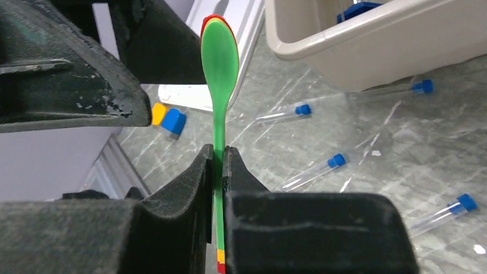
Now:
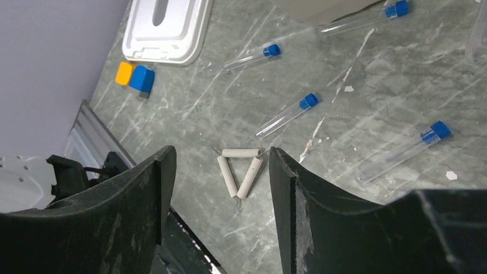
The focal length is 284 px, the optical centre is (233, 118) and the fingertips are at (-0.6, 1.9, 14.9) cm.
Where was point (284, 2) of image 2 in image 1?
[324, 70]
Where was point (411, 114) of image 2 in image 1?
[437, 184]
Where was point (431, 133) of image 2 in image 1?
[457, 204]
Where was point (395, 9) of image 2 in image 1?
[421, 86]
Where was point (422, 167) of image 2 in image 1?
[449, 237]
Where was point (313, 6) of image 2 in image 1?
[348, 76]
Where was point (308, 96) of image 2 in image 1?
[336, 156]
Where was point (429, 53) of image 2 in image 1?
[454, 129]
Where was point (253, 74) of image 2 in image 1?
[283, 129]
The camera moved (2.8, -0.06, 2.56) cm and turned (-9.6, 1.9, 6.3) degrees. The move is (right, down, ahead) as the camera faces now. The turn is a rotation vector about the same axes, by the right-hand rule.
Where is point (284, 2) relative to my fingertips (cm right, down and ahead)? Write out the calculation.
Same point in image 1: (324, 70)
Lens distortion: small
With the camera's turn undone = (324, 70) rotated by (9.6, -1.9, -6.3) degrees = (309, 10)
Shift in x = 309 - 284 = 25 px
Pixels from centre = 309 - 233 = 76 px
Depth = (focal length * move right - pixels from centre * move ahead) / shift = (284 * 2.8 - 76 * 2.56) / 25 = (795.2 - 194.56) / 25 = 600.64 / 25 = 24.0 cm
Right of the camera = (x - centre x) * depth / focal length = (284 - 233) * 24.0 / 284 = 4.3 cm
Down from the camera = (y - centre y) * depth / focal length = (2 - 118) * 24.0 / 284 = -9.8 cm
Offset = (right, down, depth) - fingertips = (4.3, -9.8, 24.0) - (-0.6, 1.9, 14.9) = (4.9, -11.7, 9.1) cm
Between the fingers? no
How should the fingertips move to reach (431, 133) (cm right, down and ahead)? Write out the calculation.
Same point in image 1: (457, 204)
Lens distortion: small, but the shift is too small to rely on once the turn is undone
Estimated depth: about 22.7 cm
Right of the camera: about 16.0 cm
Down from the camera: about 1.2 cm
Offset = (right, down, depth) - fingertips = (16.0, 1.2, 22.7) - (-0.6, 1.9, 14.9) = (16.6, -0.7, 7.8) cm
Between the fingers? no
